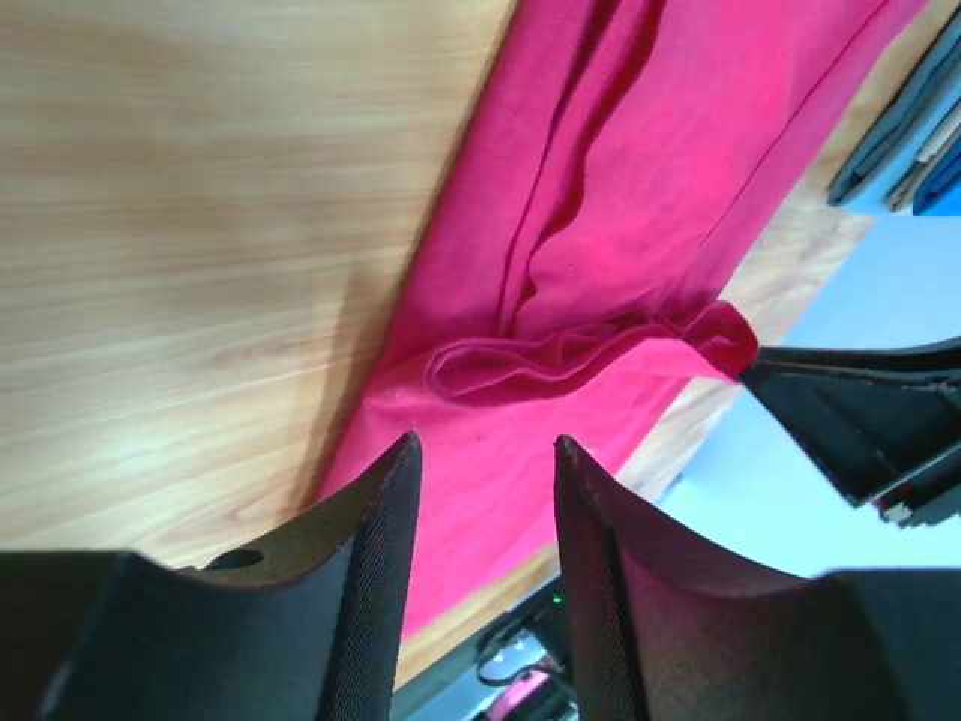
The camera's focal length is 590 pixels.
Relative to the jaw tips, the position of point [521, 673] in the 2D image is lower.
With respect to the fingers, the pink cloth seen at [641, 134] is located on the right.
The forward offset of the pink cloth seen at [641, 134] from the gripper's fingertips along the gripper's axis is 9.1cm.
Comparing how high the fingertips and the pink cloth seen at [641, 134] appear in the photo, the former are lower.
